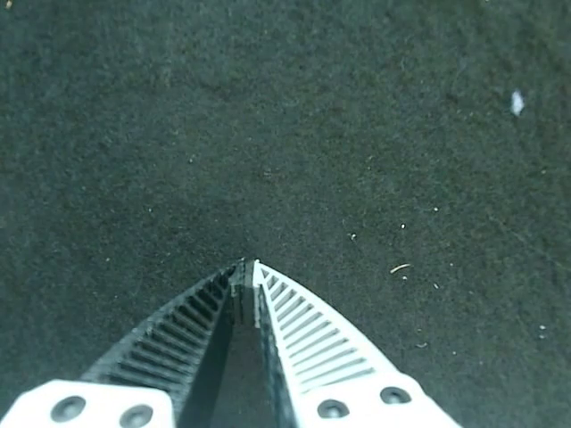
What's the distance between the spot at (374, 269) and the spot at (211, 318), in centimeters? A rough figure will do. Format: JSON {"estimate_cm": 8}
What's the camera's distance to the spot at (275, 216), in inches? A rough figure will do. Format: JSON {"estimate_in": 6}
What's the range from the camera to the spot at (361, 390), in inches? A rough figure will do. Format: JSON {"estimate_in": 3}
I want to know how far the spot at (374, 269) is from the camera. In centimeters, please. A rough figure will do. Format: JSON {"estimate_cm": 16}
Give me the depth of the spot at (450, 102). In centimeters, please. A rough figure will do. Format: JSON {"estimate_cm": 16}
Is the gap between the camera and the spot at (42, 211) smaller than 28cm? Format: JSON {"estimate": true}
